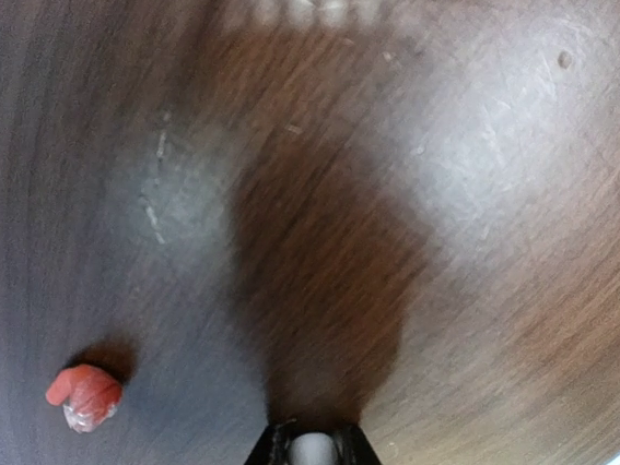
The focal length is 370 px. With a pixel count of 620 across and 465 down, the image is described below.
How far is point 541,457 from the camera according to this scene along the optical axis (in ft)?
0.332

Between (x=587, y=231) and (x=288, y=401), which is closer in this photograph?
(x=587, y=231)

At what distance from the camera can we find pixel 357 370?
79 mm

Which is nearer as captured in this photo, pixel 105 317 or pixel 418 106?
pixel 418 106

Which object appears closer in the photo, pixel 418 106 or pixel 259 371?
pixel 418 106

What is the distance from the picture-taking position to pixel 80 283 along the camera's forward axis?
0.235 ft

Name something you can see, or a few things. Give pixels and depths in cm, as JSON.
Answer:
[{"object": "red earbud", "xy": [84, 397], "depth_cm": 7.5}, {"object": "dark wooden table", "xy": [476, 197], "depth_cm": 6.1}]

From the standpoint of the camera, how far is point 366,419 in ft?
0.287

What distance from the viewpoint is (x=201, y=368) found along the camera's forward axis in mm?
81

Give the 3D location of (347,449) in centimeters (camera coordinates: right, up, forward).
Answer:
(0.9, -5.2, 7.8)

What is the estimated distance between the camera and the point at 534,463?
0.103 m

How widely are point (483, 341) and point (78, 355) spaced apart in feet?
0.339

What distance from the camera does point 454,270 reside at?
0.220 feet

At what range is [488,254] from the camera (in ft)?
0.215

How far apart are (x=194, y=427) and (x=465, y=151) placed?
98 mm

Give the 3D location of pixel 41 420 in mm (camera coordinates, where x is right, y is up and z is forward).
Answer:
(-103, -70, 102)

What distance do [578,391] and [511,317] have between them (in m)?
0.049

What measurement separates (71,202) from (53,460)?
142 millimetres
